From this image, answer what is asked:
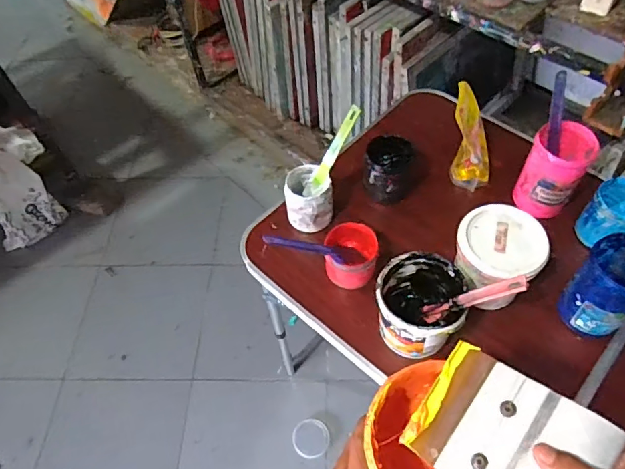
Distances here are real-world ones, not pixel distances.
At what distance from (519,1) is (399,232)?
2.016 feet

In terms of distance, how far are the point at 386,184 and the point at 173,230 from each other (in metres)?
1.160

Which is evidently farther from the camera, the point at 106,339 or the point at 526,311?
the point at 106,339

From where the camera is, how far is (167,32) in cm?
218.8

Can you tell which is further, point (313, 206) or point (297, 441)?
point (297, 441)

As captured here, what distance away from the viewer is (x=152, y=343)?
1565 millimetres

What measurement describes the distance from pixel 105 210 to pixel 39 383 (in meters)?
0.651

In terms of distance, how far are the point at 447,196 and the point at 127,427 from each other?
1.099 m

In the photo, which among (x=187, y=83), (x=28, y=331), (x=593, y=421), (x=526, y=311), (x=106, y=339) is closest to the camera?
(x=593, y=421)

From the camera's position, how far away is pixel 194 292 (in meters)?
1.611

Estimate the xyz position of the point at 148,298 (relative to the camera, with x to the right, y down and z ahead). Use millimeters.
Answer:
(-546, 214, 1639)

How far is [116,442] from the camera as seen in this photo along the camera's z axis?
4.549 ft

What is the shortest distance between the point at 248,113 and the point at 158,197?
0.491 m

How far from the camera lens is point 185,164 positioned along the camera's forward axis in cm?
203.3

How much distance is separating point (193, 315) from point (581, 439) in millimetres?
1375

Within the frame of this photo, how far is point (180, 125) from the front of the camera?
7.044ft

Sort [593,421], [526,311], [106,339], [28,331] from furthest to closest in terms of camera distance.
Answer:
[28,331], [106,339], [526,311], [593,421]

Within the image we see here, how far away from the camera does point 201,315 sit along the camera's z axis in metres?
1.574

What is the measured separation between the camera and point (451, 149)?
996 millimetres

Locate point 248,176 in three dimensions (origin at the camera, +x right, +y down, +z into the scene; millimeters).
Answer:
(-243, -223, 1877)

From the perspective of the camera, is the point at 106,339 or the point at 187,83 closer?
the point at 106,339

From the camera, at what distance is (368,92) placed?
1.437 metres

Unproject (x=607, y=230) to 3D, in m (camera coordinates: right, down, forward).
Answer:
(0.476, -0.006, 0.790)
